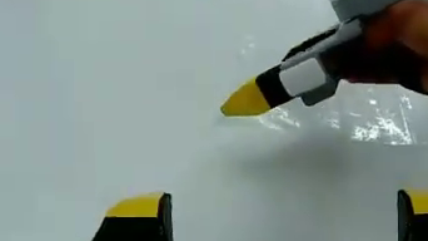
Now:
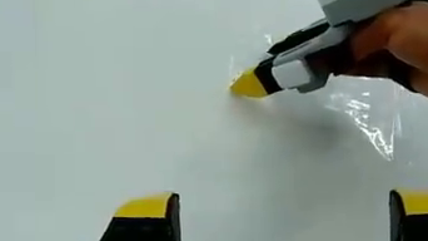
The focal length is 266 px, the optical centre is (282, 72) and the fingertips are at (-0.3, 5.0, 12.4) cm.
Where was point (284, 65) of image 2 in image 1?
[295, 67]
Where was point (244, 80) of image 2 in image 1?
[244, 92]
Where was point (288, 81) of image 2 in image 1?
[298, 86]
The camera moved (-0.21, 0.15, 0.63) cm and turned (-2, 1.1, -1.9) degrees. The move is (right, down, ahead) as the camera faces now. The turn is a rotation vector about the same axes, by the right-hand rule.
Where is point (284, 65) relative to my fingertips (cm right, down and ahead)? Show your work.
In image 1: (295, 67)
Lens distortion: small
With the camera's turn undone = (295, 67) rotated by (2, -1.1, 1.9) degrees = (290, 58)
Shift in y = 58 - 65 = -7 px, too small to triangulate
Estimated depth ≈ 20.5 cm
Right of the camera = (x - centre x) · depth / focal length = (284 - 282) · 20.5 / 266 = 0.2 cm
Down from the camera = (y - centre y) · depth / focal length = (65 - 72) · 20.5 / 266 = -0.5 cm
Offset = (right, down, depth) - fingertips = (0.2, -0.5, 20.5) - (-0.3, 5.0, 12.4) = (0.5, -5.5, 8.1) cm
Would the fingertips close on that exact spot? no
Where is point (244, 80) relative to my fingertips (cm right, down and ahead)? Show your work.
In image 1: (244, 92)
Lens distortion: small
With the camera's turn undone = (244, 92) rotated by (2, -1.1, 1.9) degrees = (238, 81)
Shift in x = 238 - 244 = -6 px, too small to triangulate
Estimated depth ≈ 25.2 cm
Right of the camera = (x - centre x) · depth / focal length = (244 - 282) · 25.2 / 266 = -3.6 cm
Down from the camera = (y - centre y) · depth / focal length = (80 - 72) · 25.2 / 266 = 0.8 cm
Offset = (right, down, depth) - fingertips = (-3.6, 0.8, 25.2) - (-0.3, 5.0, 12.4) = (-3.3, -4.2, 12.8) cm
Would the fingertips close on that exact spot? no
